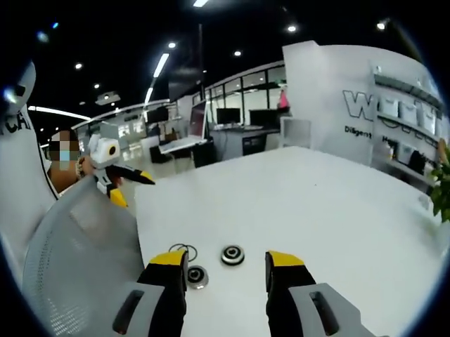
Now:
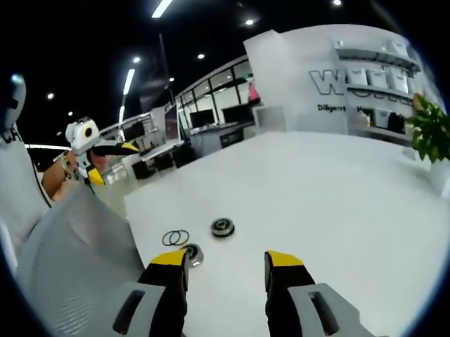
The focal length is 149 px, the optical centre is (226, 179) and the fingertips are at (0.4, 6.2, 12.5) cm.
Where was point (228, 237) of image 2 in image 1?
[237, 266]
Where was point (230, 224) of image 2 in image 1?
[240, 253]
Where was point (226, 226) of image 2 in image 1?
[236, 255]
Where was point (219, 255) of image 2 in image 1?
[226, 282]
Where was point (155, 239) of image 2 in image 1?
[161, 245]
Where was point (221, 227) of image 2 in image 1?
[231, 255]
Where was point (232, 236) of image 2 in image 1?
[241, 264]
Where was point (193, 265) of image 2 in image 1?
[196, 288]
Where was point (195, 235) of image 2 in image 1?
[204, 256]
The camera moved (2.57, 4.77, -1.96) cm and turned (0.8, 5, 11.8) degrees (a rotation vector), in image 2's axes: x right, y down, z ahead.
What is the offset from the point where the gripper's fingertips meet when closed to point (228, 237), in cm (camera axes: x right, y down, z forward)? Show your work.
In image 1: (237, 266)
Lens distortion: too large to triangulate
Estimated depth: about 25.5 cm
Right of the camera: about 0.2 cm
Down from the camera: about 10.5 cm
Offset = (right, down, depth) - fingertips = (0.2, 10.5, 25.5) - (0.4, 6.2, 12.5) = (-0.2, 4.3, 13.0) cm
Between the fingers? no
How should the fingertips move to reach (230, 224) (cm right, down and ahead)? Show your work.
In image 1: (240, 253)
Lens distortion: too large to triangulate
Estimated depth: about 25.9 cm
Right of the camera: about 0.6 cm
Down from the camera: about 8.0 cm
Offset = (right, down, depth) - fingertips = (0.6, 8.0, 25.9) - (0.4, 6.2, 12.5) = (0.2, 1.8, 13.4) cm
Between the fingers? no
